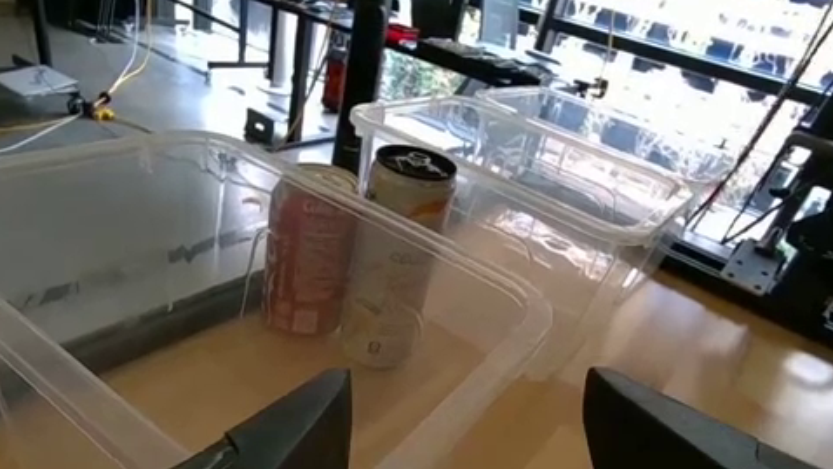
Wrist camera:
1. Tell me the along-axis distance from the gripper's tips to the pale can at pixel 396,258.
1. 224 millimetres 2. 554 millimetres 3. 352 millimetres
1
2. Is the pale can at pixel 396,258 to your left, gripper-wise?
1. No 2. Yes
2
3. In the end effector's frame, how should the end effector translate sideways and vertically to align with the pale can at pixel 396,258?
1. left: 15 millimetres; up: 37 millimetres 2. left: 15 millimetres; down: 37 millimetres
2
